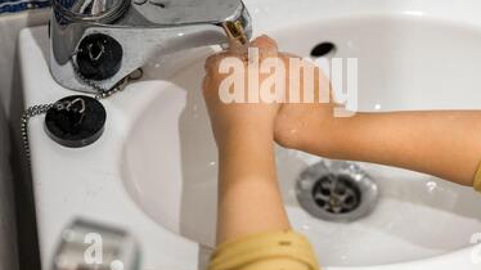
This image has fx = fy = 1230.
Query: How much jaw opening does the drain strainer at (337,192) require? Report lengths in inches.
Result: About 2.6 inches across.
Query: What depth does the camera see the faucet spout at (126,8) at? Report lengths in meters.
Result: Somewhere near 0.862 meters.
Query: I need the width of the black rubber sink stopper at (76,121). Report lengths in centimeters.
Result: Around 4.3 centimeters across.
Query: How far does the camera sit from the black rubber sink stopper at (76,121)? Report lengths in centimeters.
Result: 85.6 centimeters.
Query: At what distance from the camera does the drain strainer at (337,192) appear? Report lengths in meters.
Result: Approximately 1.010 meters.
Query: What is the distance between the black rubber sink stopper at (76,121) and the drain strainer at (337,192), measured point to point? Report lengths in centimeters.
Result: About 25.0 centimeters.
